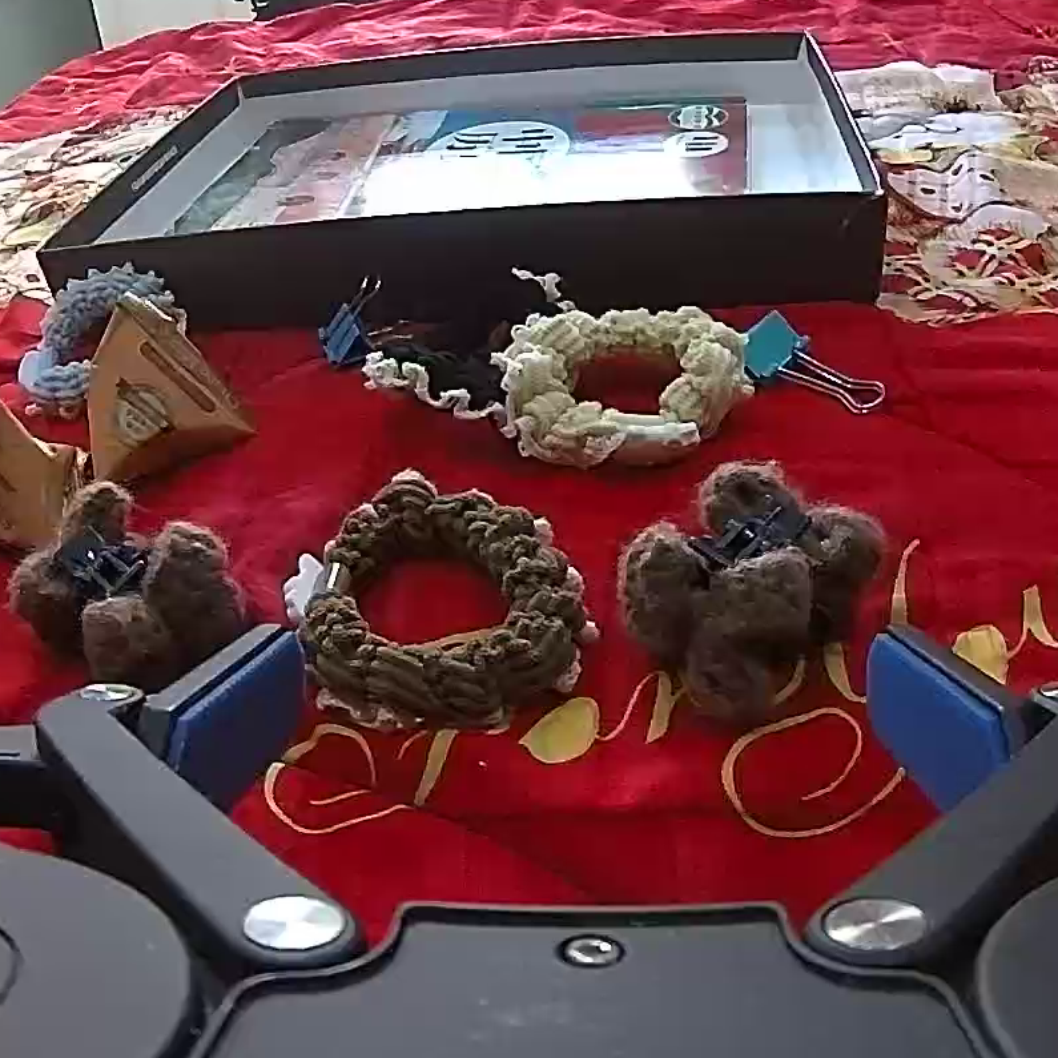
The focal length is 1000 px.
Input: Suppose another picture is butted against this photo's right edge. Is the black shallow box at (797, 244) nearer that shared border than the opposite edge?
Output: yes
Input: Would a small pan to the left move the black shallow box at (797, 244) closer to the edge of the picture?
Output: yes
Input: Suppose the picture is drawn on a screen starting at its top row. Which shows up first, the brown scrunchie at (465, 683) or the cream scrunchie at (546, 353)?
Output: the cream scrunchie
